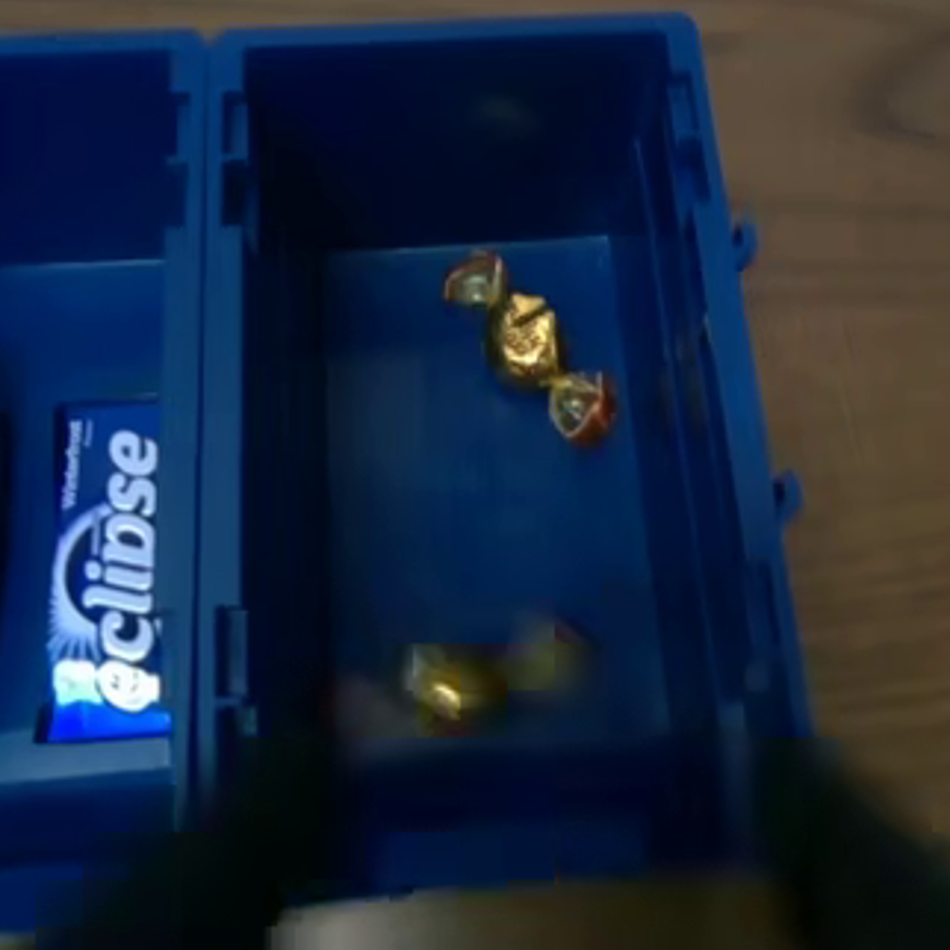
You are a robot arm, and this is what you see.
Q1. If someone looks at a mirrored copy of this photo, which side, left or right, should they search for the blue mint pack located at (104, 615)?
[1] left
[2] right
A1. [2]

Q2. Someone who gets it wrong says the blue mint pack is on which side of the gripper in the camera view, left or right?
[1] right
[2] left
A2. [1]

